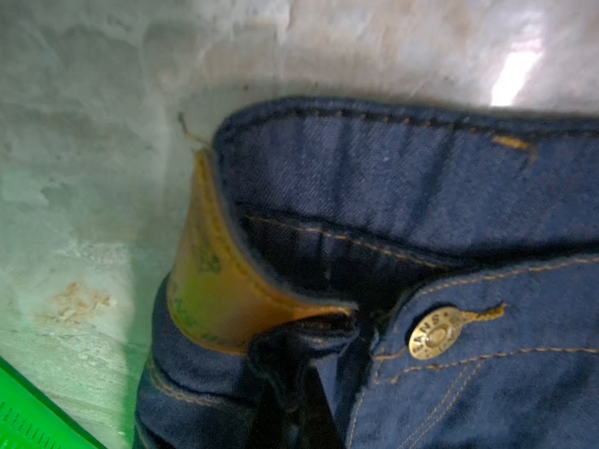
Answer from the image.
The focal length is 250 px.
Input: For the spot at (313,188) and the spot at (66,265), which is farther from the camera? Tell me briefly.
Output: The spot at (66,265) is the more distant one.
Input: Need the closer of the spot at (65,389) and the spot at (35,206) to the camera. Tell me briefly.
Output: The spot at (35,206), it seems.
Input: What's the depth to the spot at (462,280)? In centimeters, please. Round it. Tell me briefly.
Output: Its depth is about 8 centimeters.
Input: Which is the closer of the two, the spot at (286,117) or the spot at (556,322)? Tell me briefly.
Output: The closer one is the spot at (286,117).
